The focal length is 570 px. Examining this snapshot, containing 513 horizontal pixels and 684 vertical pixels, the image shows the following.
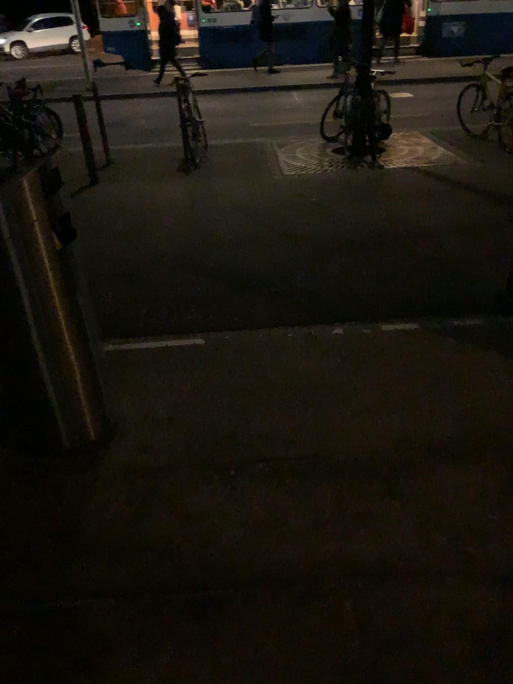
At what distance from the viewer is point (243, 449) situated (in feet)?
6.86

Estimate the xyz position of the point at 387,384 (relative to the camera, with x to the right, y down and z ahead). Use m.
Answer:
(0.56, 0.21, 2.39)

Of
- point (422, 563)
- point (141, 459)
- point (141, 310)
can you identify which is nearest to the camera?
point (422, 563)

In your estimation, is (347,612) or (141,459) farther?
(141,459)

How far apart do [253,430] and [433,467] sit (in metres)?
0.67

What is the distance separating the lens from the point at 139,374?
2594mm

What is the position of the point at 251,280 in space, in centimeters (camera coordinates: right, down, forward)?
(-3, -36, 382)

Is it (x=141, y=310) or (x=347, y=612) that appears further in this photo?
(x=141, y=310)

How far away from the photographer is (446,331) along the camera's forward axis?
2.77 meters

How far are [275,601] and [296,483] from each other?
0.45 metres

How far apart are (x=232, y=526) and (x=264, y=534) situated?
0.11 m

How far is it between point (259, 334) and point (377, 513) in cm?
124

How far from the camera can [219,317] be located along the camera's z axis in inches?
132

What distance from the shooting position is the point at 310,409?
2281 millimetres

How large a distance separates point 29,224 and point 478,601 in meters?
1.67

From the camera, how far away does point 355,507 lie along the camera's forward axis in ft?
5.97

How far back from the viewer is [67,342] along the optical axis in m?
1.92

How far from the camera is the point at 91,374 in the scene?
6.74 ft

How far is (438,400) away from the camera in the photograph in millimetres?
2273

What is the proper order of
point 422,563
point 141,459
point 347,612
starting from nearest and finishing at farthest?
point 347,612
point 422,563
point 141,459

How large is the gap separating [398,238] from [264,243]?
3.41 ft

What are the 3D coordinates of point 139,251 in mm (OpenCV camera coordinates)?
(-905, -648, 4395)
